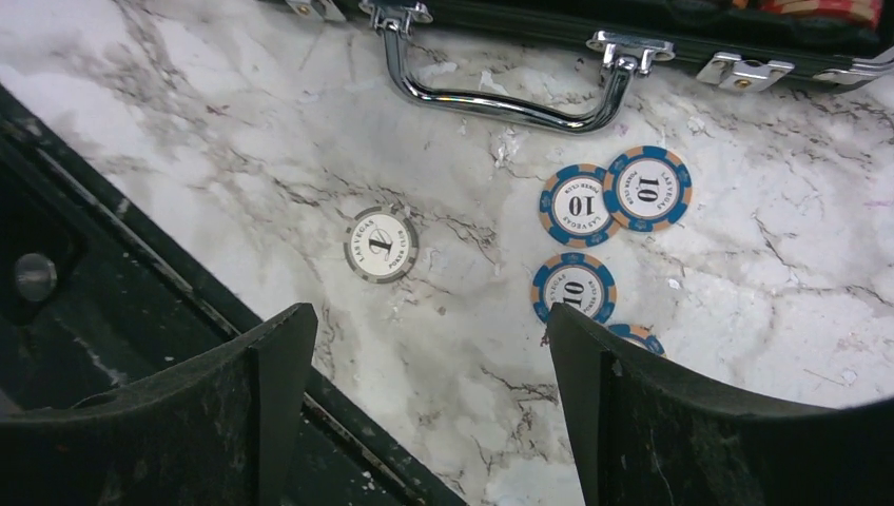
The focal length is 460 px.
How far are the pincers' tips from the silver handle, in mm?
134 millimeters

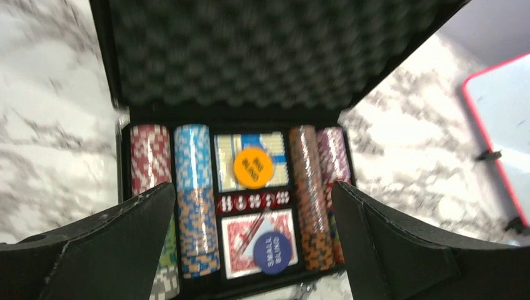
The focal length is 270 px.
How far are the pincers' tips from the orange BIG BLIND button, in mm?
175 millimeters

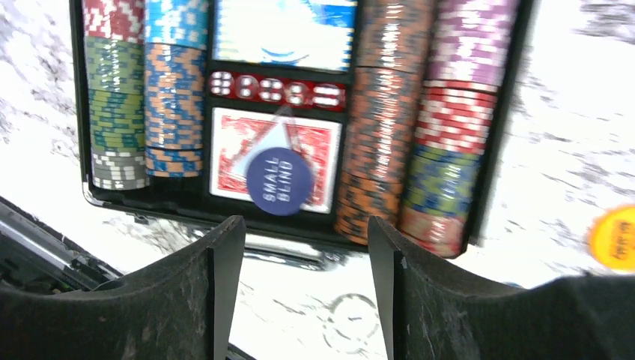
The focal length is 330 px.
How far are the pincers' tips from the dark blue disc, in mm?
80 millimeters

